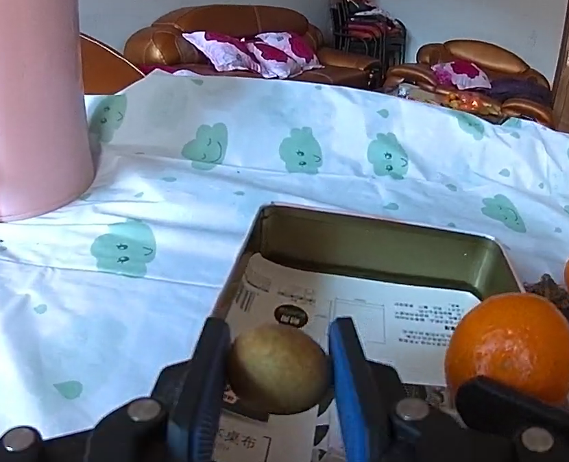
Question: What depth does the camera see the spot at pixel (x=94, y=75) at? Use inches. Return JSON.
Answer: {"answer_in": 42.7}

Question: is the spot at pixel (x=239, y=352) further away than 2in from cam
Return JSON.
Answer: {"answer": true}

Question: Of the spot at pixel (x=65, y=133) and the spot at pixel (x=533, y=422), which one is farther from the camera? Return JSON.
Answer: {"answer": "spot at pixel (x=65, y=133)"}

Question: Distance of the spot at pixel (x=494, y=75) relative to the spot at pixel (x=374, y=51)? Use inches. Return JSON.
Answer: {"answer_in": 47.6}

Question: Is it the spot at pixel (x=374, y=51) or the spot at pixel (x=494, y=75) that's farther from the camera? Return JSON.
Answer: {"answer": "spot at pixel (x=374, y=51)"}

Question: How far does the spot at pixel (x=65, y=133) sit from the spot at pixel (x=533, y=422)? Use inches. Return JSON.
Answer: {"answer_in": 14.0}

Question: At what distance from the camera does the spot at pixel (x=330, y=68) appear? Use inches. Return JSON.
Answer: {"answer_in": 125.7}

